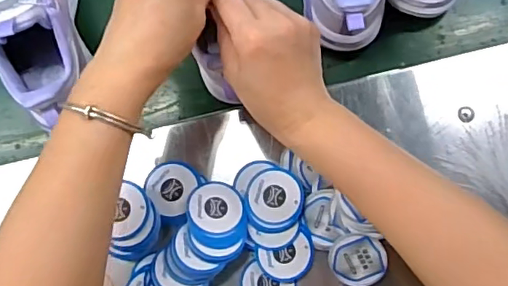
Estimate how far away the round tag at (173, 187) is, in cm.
45.7
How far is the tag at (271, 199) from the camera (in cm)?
46.1
